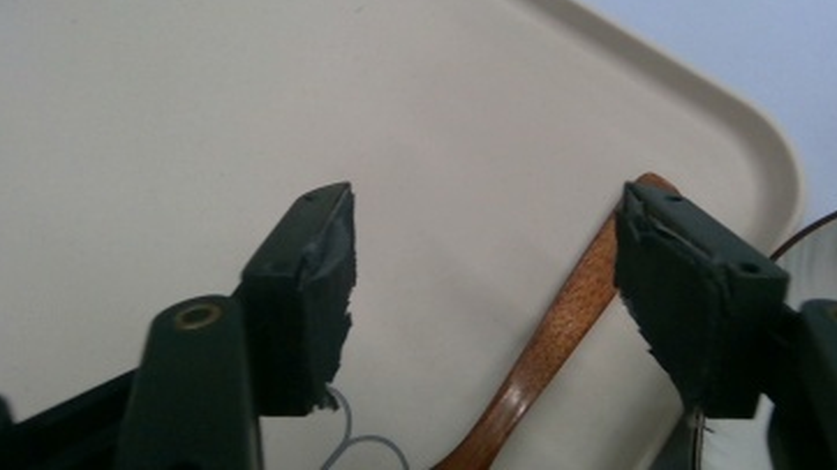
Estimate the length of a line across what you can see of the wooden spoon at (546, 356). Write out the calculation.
Real size: about 1.1 cm
Endpoints: (528, 344), (561, 366)
Size in the image = sqrt((561 - 528)^2 + (366 - 344)^2) = 40 px
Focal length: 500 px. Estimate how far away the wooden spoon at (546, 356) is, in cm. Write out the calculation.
Distance from the camera = focal length * real size / size in the image = 500 * 1.1 / 40 = 13.8 cm
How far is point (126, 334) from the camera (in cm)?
15.5
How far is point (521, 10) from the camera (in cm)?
20.6
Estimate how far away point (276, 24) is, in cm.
20.6
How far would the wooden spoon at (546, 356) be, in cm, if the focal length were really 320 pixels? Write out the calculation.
Distance from the camera = focal length * real size / size in the image = 320 * 1.1 / 40 = 8.8 cm
